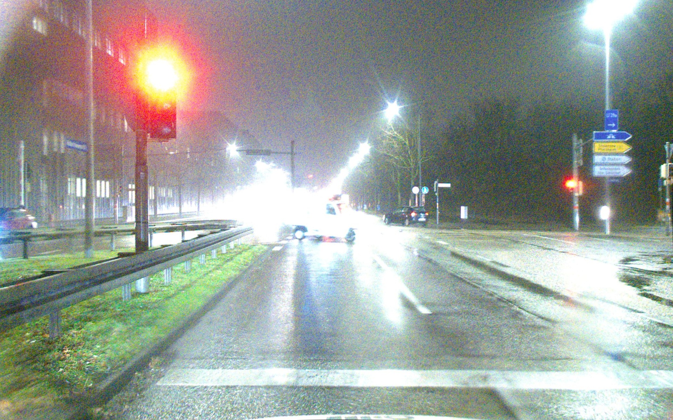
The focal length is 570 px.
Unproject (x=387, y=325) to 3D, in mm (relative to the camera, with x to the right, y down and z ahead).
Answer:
(585, 1475, 7347)

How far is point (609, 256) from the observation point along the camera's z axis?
1728 centimetres

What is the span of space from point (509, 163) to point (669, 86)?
17167 millimetres

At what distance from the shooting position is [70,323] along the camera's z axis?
6.06 meters

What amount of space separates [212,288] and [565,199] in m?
46.2

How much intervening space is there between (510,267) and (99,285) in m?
10.8

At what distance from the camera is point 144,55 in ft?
28.4

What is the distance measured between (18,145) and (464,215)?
37221mm

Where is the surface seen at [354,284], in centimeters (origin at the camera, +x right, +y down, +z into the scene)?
(25, 147, 1122)

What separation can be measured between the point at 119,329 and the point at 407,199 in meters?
48.0

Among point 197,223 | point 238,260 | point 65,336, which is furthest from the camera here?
point 197,223

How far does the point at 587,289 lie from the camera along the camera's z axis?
34.7ft

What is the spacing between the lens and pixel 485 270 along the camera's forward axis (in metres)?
13.5

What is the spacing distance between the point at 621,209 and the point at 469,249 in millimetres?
33440

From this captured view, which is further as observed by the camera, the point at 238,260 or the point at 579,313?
the point at 238,260

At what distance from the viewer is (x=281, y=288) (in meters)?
10.6

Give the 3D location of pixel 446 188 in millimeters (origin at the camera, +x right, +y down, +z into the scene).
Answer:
(8524, -1445, 46201)

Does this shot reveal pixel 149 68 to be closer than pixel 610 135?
Yes

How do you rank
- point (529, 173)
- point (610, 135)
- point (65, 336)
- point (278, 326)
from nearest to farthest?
point (65, 336), point (278, 326), point (610, 135), point (529, 173)

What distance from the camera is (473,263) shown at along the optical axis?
14.7 m

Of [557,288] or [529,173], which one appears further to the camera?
[529,173]

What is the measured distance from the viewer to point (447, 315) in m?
8.10

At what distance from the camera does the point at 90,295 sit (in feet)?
17.6
